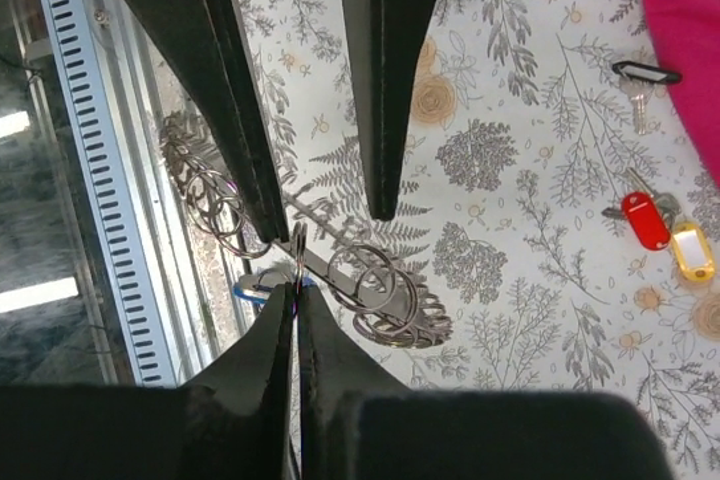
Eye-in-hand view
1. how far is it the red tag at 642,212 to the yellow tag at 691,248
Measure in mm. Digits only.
47
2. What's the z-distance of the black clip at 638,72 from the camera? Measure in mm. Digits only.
392
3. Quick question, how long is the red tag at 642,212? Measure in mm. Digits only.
48
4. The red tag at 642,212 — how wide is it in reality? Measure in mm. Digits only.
24
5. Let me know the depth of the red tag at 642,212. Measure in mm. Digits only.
404
